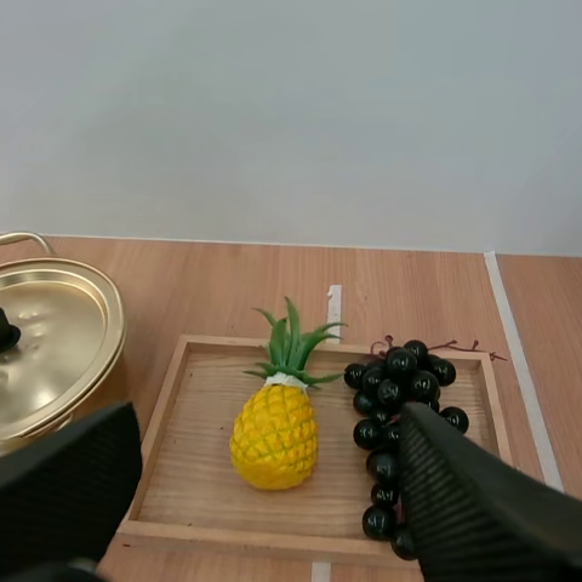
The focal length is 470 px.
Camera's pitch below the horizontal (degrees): 46 degrees
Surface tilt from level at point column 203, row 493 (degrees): 0 degrees
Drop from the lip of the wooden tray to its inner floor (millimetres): 16 mm
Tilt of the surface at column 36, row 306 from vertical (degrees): 82 degrees
